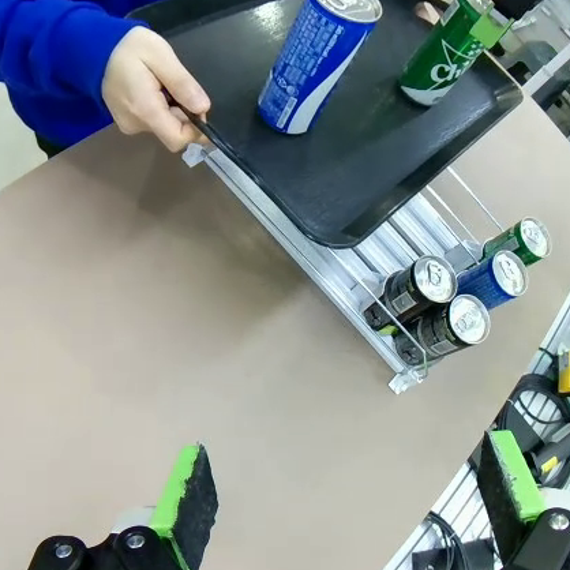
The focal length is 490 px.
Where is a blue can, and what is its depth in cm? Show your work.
Position in the image: (498, 280)
Endpoints: (482, 262), (505, 301)
Span in the image = √((505 - 482)² + (301 - 262)²) = 45 px
Real span ≈ 4.8 cm
Depth = focal length × real span / span in the image = 490 × 4.8 / 45 = 52.3 cm
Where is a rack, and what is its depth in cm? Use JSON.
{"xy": [351, 276], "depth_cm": 58.3}
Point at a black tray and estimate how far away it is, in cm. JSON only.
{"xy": [338, 177], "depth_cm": 44.2}
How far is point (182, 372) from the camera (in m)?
0.49
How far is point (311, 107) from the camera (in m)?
0.40
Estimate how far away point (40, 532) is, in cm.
38.9
